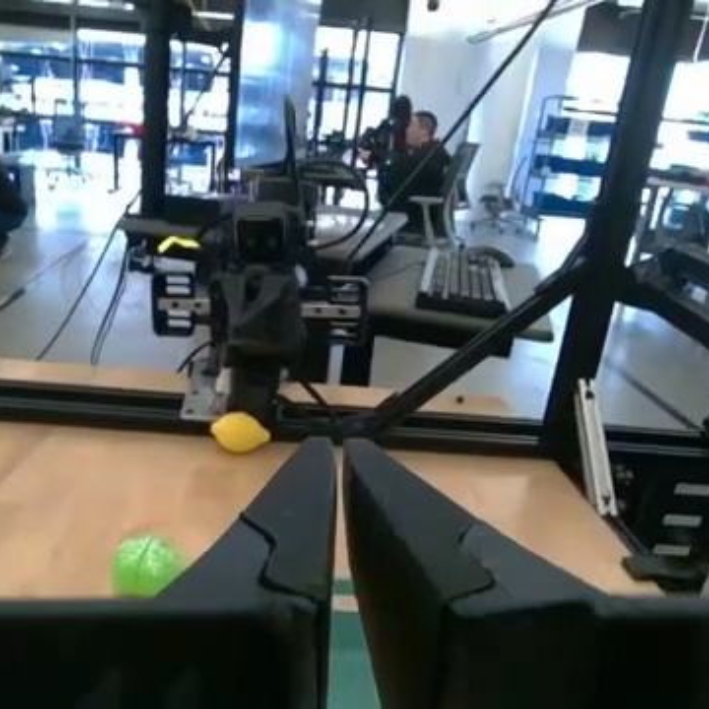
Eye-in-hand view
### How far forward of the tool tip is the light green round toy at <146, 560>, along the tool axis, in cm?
28.0 cm

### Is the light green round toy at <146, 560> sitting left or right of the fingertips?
left

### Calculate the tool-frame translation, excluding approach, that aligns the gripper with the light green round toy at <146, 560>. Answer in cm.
10.9 cm to the left / 23.2 cm down

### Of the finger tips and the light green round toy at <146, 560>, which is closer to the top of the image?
the finger tips

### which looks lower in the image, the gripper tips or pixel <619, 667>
pixel <619, 667>

